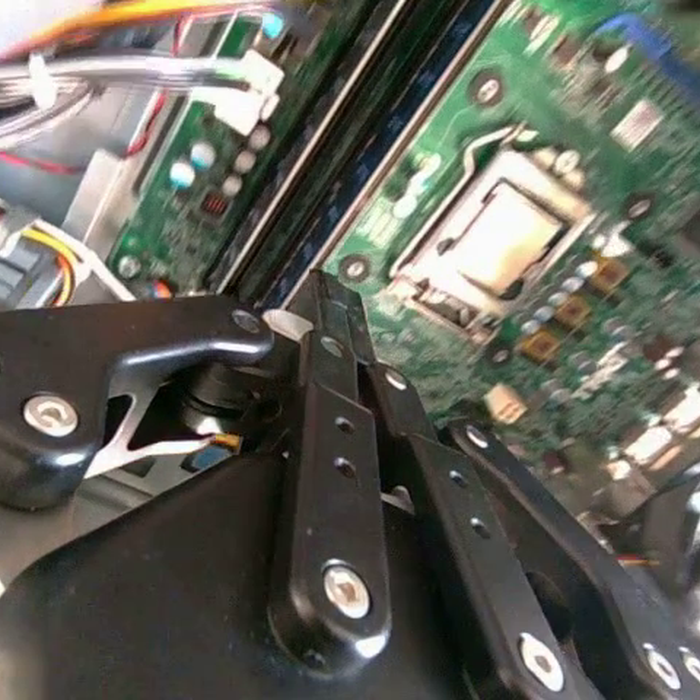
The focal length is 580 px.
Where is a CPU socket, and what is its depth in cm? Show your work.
Location: (484, 251)
Edges: (428, 316), (551, 175)
Apparent size = √((551 - 428)² + (316 - 175)²) = 187 px
Real size ≈ 6.6 cm
Depth = focal length · real size / apparent size = 580 · 6.6 / 187 = 20.5 cm
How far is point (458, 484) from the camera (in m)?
0.096
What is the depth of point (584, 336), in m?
0.239
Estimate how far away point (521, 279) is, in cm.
21.9
